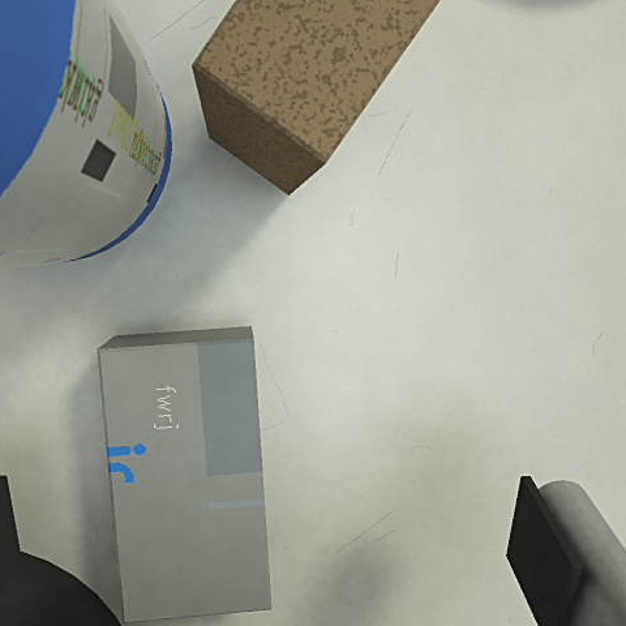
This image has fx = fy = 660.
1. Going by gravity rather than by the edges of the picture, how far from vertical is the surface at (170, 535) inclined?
About 90°.
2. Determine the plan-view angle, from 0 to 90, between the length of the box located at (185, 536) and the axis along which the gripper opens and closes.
About 86°.
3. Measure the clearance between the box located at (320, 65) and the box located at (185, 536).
About 0.038 m.
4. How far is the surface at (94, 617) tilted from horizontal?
About 90°.
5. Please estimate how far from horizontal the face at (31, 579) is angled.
About 90°.
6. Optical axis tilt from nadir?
About 9°.
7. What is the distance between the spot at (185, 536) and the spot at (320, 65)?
About 0.118 m.
